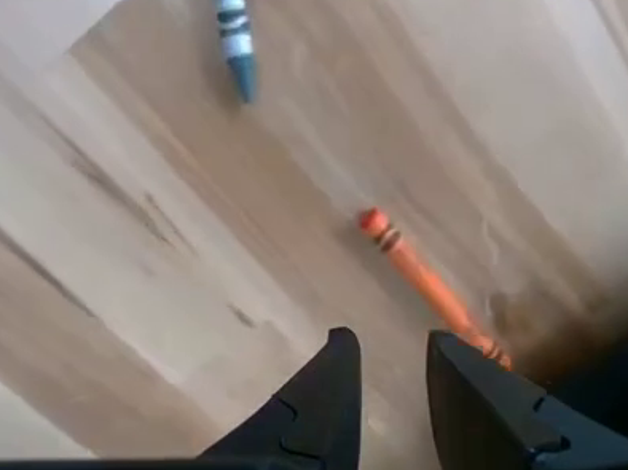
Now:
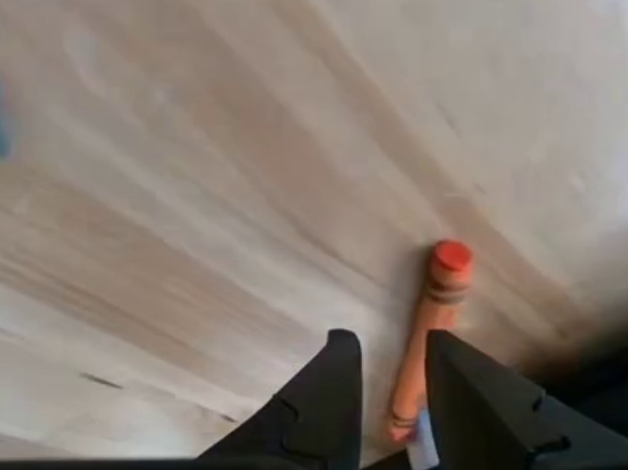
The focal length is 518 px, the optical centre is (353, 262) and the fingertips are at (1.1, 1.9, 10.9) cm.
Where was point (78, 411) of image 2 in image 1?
[217, 353]
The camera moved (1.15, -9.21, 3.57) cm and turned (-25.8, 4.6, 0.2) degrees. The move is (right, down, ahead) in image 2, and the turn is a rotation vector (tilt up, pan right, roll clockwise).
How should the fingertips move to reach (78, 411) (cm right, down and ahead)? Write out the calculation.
Match in image 1: (217, 353)
Lens distortion: small
Corrected for the turn = (217, 353) rotated by (25.8, -4.6, -0.2) degrees = (167, 115)
Shift in y = 115 - 411 = -296 px
Pixels from centre = 115 - 262 = -147 px
Depth = (focal length * move down - pixels from centre * move ahead) / shift = (518 * (-9.21) - (-147) * 3.57) / (-296) = (-4770.78 - (-524.79)) / (-296) = -4245.99 / (-296) = 14.3 cm
Right of the camera = (x - centre x) * depth / focal length = (78 - 353) * 14.3 / 518 = -7.6 cm
Down from the camera = (y - centre y) * depth / focal length = (411 - 262) * 14.3 / 518 = 4.1 cm
From the fingertips = (right, down, depth) - fingertips = (-7.6, 4.1, 14.3) - (1.1, 1.9, 10.9) = (-8.7, 2.2, 3.4) cm
Between the fingers? no
